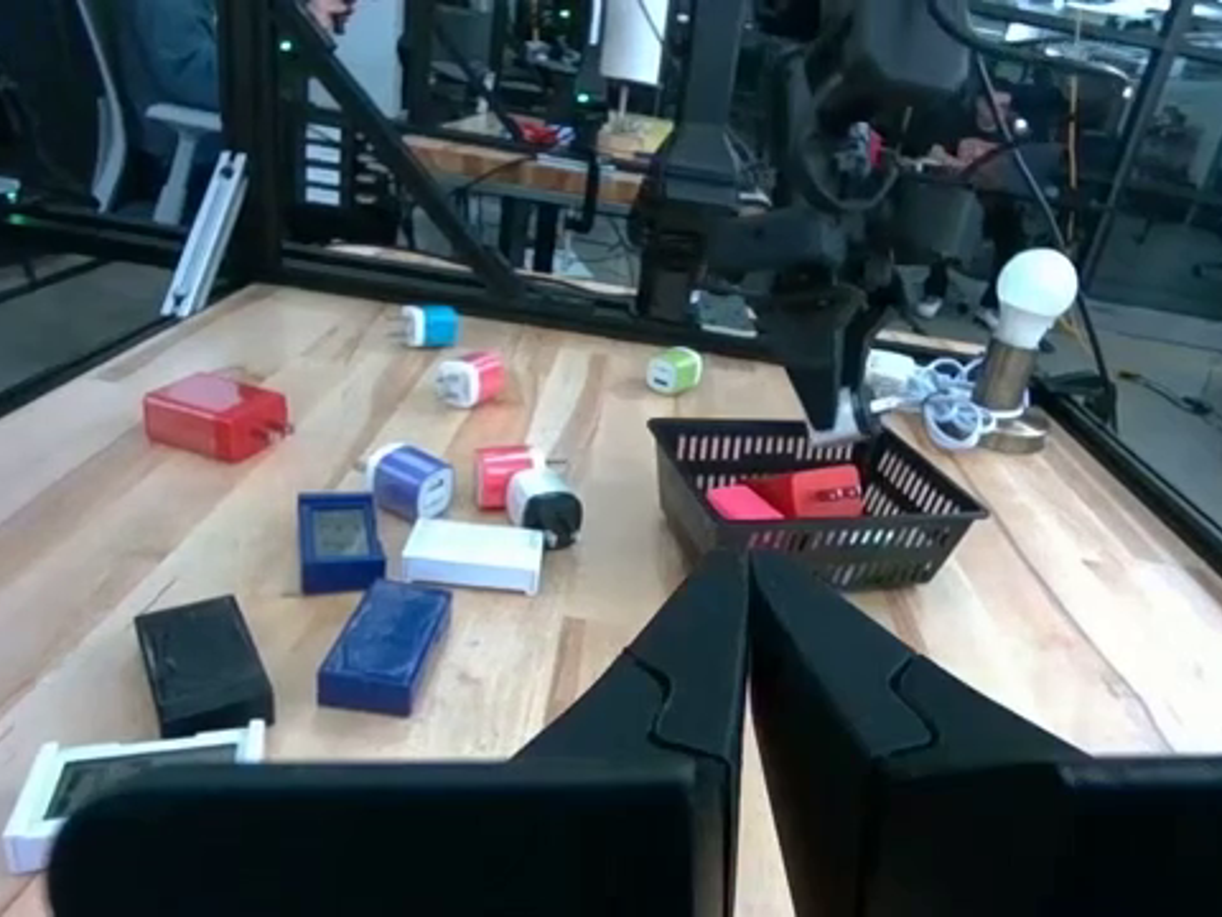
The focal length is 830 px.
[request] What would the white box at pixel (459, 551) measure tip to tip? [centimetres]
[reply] The estimated length of the white box at pixel (459, 551) is 6.0 cm.
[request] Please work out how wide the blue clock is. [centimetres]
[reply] A grasp on the blue clock requires a jaw opening of about 3.5 cm.
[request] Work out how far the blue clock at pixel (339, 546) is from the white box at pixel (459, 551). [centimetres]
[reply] In the real scene, the blue clock at pixel (339, 546) and the white box at pixel (459, 551) are separated by 5.3 cm, point to point.
